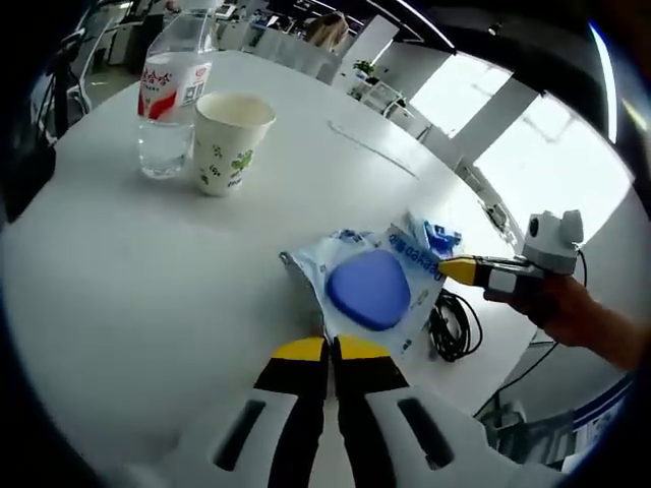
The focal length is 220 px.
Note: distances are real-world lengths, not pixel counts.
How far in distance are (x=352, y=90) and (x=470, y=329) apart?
12.042 feet

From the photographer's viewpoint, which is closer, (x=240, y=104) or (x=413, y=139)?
(x=240, y=104)

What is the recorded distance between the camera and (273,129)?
292 mm

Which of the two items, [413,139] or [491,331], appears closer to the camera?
[491,331]

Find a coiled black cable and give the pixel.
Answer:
(453, 325)

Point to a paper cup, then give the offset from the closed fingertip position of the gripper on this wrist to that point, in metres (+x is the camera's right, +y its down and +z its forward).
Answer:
[229,142], offset (-0.070, -0.121, 0.004)

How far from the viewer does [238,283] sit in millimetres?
144

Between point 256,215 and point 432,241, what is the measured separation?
27.0 centimetres

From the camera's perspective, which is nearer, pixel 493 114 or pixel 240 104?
pixel 240 104

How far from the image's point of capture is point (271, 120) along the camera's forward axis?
147 mm

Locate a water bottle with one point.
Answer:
[168, 97]

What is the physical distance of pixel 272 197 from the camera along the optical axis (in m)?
0.21

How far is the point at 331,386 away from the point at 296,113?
449 millimetres

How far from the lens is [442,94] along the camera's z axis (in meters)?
2.85

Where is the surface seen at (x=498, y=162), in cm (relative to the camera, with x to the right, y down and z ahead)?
(213.3, -103.4, 199.5)

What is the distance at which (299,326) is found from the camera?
15.0 cm

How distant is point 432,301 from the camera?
0.21 metres

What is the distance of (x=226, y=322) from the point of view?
12.3 cm

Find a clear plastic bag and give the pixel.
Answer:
(368, 290)

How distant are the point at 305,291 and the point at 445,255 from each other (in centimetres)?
28.4

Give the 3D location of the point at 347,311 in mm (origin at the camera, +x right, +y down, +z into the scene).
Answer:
(12, 54, 162)
